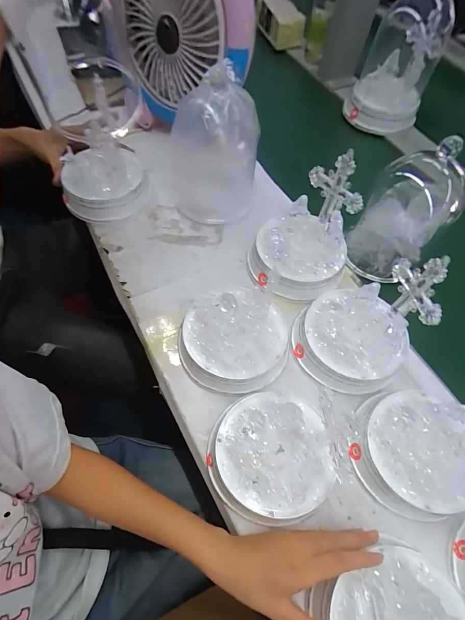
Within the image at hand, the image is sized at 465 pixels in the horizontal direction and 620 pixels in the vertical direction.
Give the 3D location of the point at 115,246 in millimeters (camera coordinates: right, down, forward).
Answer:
(-192, -92, 507)

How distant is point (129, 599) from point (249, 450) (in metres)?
0.291

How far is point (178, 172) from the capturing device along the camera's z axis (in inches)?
23.82

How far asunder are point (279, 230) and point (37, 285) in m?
0.540

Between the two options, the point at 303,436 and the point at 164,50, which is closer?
the point at 303,436

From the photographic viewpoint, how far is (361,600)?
0.234m

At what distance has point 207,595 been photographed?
0.354 m

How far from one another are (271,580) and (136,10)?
820 mm

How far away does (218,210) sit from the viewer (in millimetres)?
555

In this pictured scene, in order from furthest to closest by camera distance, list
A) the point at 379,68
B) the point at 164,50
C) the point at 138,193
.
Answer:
the point at 379,68, the point at 164,50, the point at 138,193

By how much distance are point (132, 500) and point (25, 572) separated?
12.2 centimetres

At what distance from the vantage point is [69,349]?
1.870ft

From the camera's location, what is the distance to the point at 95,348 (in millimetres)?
590

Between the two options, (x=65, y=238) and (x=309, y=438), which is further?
(x=65, y=238)

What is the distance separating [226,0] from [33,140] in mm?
394

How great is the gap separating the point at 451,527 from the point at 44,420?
1.520 ft

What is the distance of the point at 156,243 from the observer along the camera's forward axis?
0.526m

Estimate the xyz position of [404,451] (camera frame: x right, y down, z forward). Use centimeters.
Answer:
(19.3, 16.3, 32.1)

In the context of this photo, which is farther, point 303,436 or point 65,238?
point 65,238

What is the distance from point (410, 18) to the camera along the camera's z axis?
0.676 m

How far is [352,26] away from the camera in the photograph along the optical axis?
2.660ft

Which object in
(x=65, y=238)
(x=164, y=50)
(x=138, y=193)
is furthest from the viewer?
(x=65, y=238)

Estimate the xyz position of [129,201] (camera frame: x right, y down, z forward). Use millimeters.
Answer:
(-171, -164, 525)
